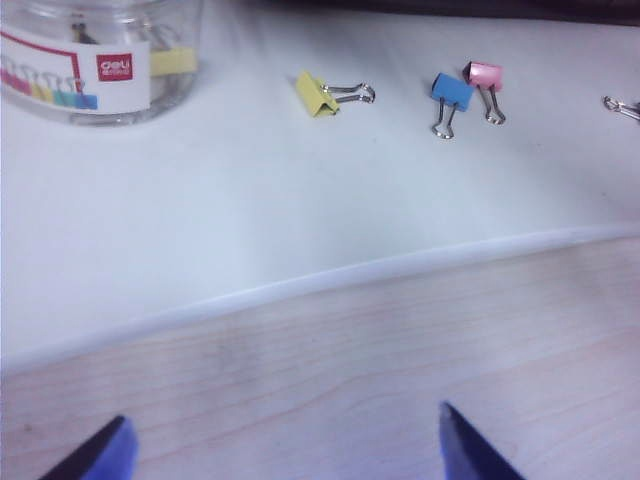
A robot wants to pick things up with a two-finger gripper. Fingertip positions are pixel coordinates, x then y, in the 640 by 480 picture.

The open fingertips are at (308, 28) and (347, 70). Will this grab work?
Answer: No

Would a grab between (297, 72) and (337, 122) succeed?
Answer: Yes

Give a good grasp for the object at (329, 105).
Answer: [[295, 73], [336, 122]]

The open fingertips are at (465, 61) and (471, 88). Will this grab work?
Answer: Yes

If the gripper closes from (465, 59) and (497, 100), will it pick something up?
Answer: No

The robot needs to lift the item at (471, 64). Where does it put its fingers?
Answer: [[458, 75], [502, 81]]

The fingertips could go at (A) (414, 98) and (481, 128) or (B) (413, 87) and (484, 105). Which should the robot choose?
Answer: B

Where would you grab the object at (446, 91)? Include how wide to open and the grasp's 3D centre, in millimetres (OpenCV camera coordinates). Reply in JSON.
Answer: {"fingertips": [[403, 74], [494, 116]], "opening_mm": 67, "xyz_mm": [80, -97, 302]}

